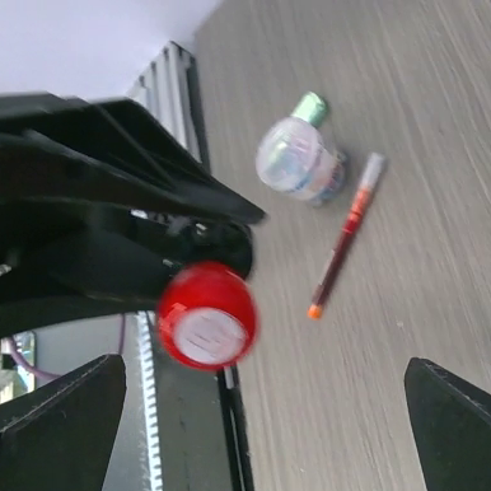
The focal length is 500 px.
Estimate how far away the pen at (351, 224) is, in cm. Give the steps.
Real span ≈ 14.4 cm
Endpoints: (313, 319), (380, 153)
Span in pixels = √((380 − 313)² + (319 − 153)²) = 179 px
Depth = focal length × real span / span in pixels = 500 × 14.4 / 179 = 40.2 cm
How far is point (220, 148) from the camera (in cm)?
55.7
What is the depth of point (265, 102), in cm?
51.6
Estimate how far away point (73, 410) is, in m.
0.110
